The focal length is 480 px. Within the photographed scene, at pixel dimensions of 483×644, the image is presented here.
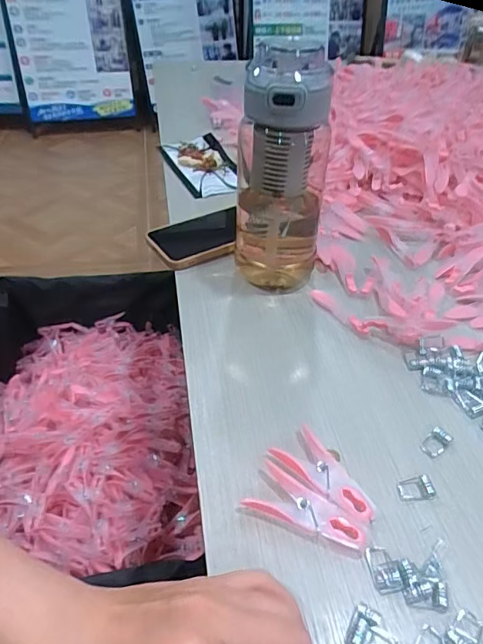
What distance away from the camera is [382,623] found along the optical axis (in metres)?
0.259

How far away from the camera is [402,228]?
1.813 ft

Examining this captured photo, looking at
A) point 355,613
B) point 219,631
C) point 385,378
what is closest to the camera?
point 219,631

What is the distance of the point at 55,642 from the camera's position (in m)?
0.218

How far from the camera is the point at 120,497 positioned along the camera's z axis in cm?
73.7

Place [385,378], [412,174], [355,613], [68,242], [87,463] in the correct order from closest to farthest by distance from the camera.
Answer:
[355,613] → [385,378] → [412,174] → [87,463] → [68,242]

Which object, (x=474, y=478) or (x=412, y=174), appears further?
(x=412, y=174)

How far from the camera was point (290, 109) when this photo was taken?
0.365 meters

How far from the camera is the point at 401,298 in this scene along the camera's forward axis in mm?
445

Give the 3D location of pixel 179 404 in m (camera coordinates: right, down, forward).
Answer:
(-0.113, 0.153, 0.884)

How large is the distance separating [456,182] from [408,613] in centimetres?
46.0

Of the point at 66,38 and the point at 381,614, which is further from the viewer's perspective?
the point at 66,38

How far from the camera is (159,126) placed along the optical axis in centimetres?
262.5

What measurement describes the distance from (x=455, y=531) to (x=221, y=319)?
258mm

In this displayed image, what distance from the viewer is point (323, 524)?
0.295 meters

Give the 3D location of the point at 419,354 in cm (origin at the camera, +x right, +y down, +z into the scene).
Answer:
(15.3, 2.8, 41.2)

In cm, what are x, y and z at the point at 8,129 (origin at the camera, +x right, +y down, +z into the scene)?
(-118.8, -98.5, 248.0)

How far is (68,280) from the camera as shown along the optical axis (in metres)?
1.050

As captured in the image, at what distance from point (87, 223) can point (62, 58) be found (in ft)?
3.377

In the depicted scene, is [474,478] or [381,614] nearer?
[381,614]

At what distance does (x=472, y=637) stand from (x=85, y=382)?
0.774 meters

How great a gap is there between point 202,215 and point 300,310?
188 mm

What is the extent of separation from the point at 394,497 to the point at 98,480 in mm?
547
